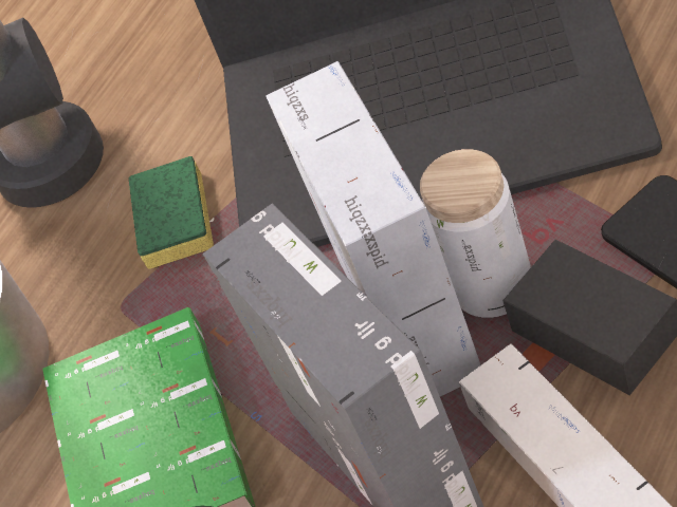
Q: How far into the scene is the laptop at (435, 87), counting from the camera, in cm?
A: 128
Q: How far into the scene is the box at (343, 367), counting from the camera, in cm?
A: 88
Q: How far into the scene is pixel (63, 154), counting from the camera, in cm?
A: 132
